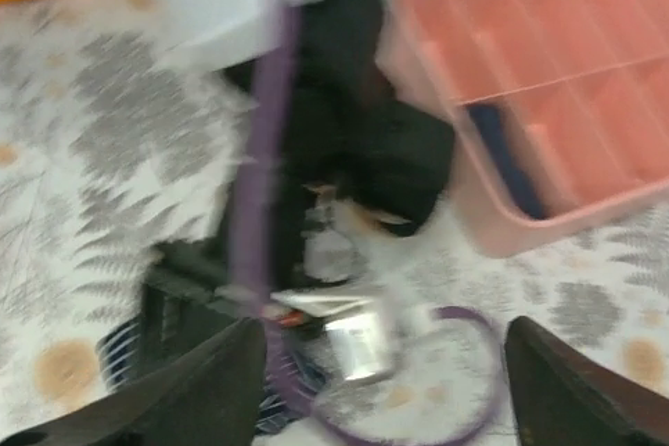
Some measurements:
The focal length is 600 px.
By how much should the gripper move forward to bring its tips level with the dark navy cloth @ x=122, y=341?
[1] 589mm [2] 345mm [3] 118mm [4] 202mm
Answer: 3
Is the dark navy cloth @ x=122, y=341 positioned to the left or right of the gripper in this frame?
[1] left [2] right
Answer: 1
